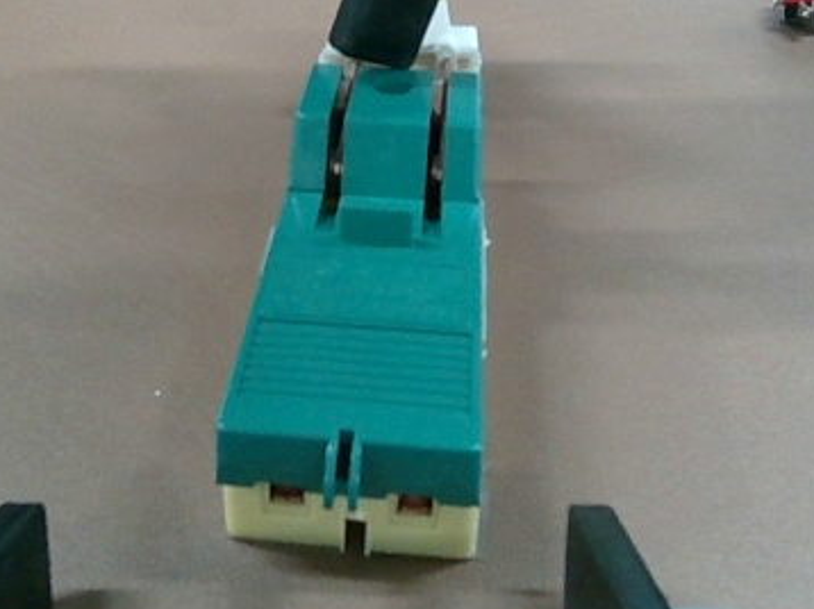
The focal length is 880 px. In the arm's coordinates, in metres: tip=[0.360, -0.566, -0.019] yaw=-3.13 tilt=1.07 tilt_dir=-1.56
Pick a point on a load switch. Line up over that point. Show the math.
Load switch: at (369, 330)
Going straight down, the gripper lands at: (306, 558)
Gap right in the picture ≈ 0.012 m
Gap up in the picture ≈ 0.021 m
Picture right, in the arm's axes = (cos(yaw), sin(yaw)) = (cos(-3.13), sin(-3.13)) = (-1.000, -0.012)
Picture up, in the arm's axes = (-sin(yaw), cos(yaw)) = (0.012, -1.000)
Move = gap right * picture right + gap up * picture up = 0.012 * (-1.000, -0.012) + 0.021 * (0.012, -1.000) = (-0.012, -0.021) m
Target = tip + move = (0.360, -0.566) + (-0.012, -0.021) = (0.348, -0.587) m
Distance to move = sqrt((-0.012)^2 + (-0.021)^2) = 0.024 m
Lined up before the move (within 0.02 m)? 0.024 >= 0.02, so no
